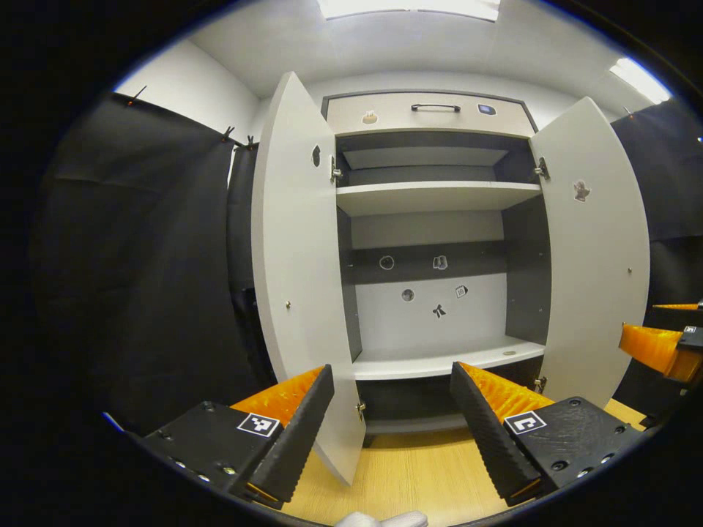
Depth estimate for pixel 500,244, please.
approximately 0.63m
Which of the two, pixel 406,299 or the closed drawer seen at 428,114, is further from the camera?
pixel 406,299
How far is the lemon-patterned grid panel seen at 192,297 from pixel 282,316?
can't see any lemon-patterned grid panel
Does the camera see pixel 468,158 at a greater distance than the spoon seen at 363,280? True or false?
not in the image
